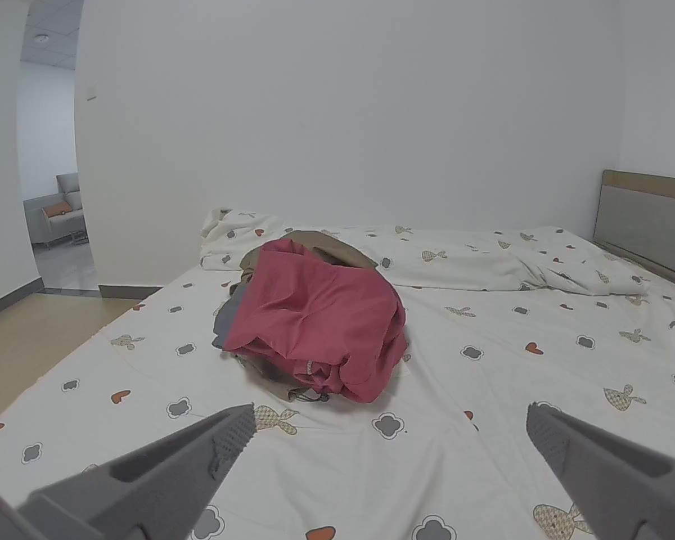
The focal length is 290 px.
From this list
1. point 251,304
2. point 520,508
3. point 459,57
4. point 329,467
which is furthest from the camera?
point 459,57

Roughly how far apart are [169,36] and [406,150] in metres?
1.376

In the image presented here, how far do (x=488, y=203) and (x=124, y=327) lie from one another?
4.869 ft

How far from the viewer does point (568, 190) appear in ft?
3.931

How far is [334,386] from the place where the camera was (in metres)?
0.400

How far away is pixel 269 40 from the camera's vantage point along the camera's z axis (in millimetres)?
1142

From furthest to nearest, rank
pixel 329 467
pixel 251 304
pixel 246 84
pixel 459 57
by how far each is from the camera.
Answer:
1. pixel 246 84
2. pixel 459 57
3. pixel 251 304
4. pixel 329 467

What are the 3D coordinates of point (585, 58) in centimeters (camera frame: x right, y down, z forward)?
(123.1, -111.6, 94.7)

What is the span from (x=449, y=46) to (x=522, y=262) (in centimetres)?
103.9

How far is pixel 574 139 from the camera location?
110.9 cm

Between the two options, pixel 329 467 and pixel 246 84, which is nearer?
pixel 329 467

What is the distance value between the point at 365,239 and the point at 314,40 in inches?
37.58

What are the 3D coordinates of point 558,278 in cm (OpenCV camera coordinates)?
(67.8, 2.9, 74.0)

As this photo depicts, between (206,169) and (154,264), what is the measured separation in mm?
663

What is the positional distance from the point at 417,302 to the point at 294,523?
587 millimetres

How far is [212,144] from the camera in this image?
133.2 cm

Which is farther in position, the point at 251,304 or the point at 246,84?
the point at 246,84

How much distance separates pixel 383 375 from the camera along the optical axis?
17.11 inches

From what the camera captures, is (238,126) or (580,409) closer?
(580,409)

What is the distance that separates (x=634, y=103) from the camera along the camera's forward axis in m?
0.906

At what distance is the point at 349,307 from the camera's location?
47.2cm

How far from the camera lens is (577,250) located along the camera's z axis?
92.9 centimetres

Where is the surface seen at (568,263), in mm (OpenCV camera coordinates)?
(789, -21, 807)
